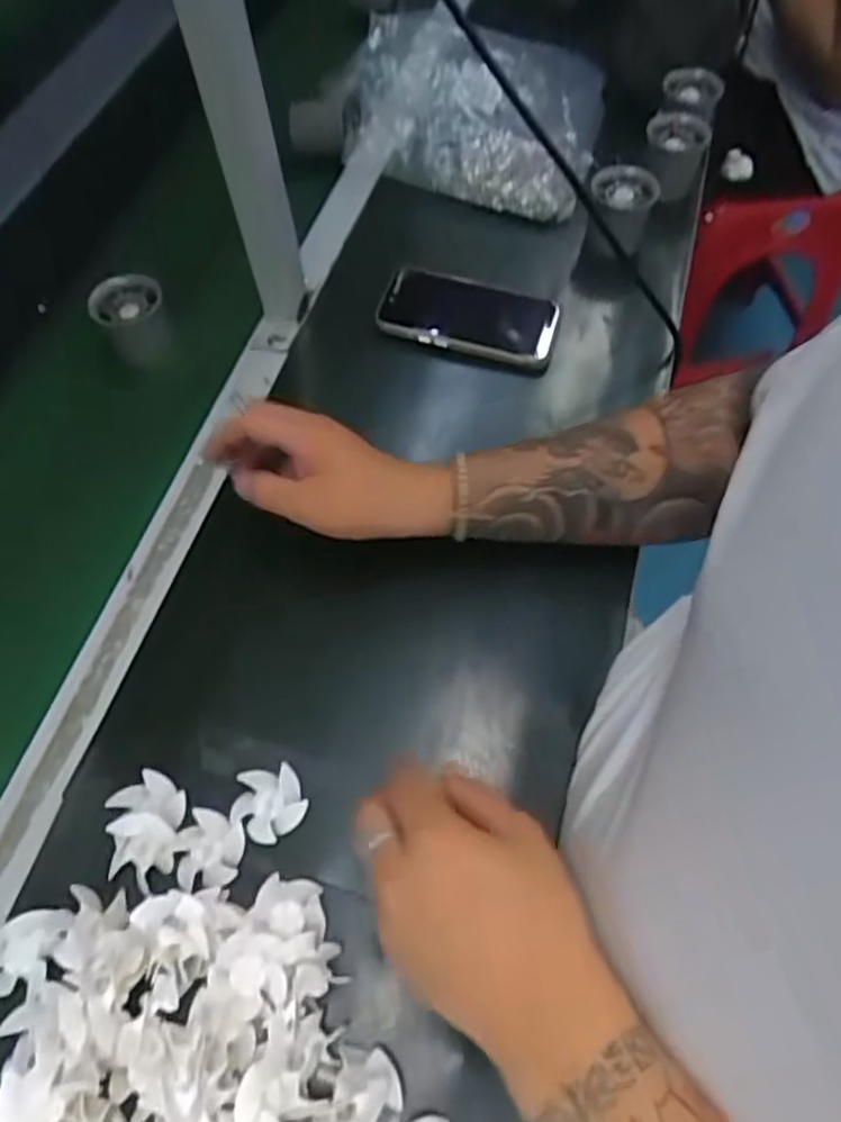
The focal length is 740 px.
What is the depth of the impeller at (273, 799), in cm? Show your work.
Edge pixels: (264, 769), (264, 846)
Actual size across the line of sight ≈ 4.5 cm
Size in the image = 846 − 769 = 77 px
Depth = focal length × actual size / size in the image = 740 × 4.5 / 77 = 43.2 cm
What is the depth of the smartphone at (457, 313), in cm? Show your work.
Edge pixels: (381, 298), (554, 341)
Actual size across the line of sight ≈ 15.1 cm
Size in the image = √((554 − 381)² + (341 − 298)²) = 178 px
Depth = focal length × actual size / size in the image = 740 × 15.1 / 178 = 62.8 cm
